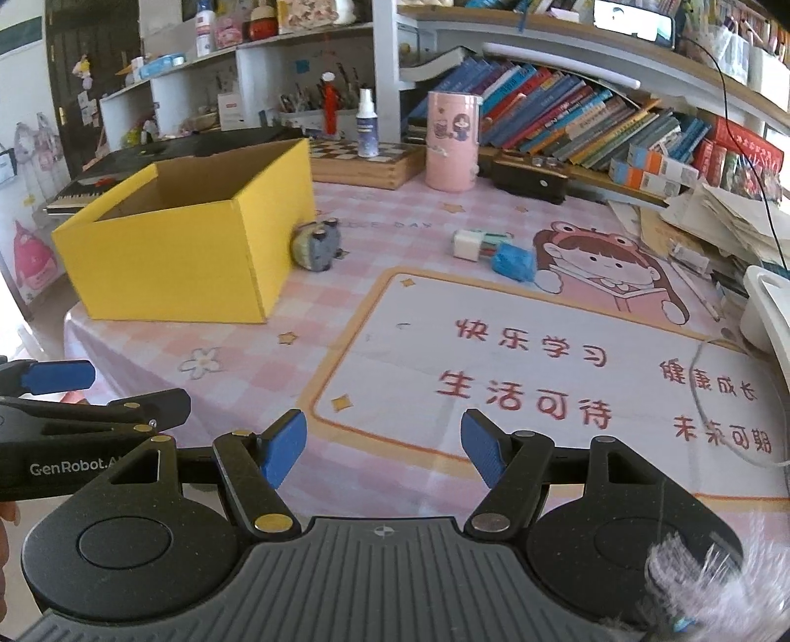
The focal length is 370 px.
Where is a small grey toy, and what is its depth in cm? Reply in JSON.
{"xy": [316, 244], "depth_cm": 35.6}
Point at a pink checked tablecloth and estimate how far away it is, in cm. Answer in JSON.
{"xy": [277, 356], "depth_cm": 28.8}
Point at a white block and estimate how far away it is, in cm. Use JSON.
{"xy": [467, 244], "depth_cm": 37.8}
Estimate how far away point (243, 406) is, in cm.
24.9
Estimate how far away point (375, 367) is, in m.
0.276
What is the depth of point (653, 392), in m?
0.241
